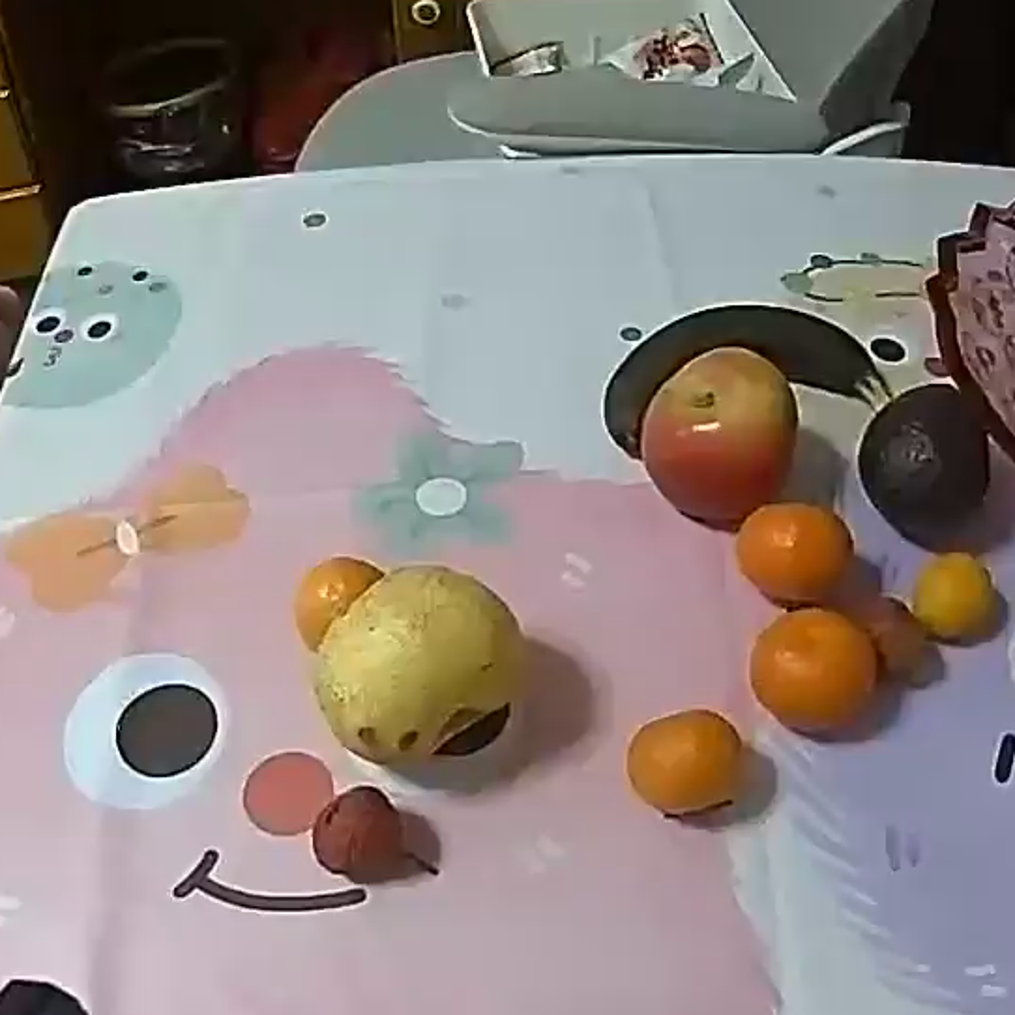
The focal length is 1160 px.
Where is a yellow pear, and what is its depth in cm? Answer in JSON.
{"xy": [418, 660], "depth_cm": 37.0}
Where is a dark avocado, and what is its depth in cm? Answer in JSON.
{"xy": [920, 467], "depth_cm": 44.0}
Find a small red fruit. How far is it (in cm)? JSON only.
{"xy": [358, 836], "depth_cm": 37.4}
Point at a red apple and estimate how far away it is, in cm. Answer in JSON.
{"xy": [718, 435], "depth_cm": 44.2}
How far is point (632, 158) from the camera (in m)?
0.628
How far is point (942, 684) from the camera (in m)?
0.436
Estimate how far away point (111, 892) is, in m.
0.387
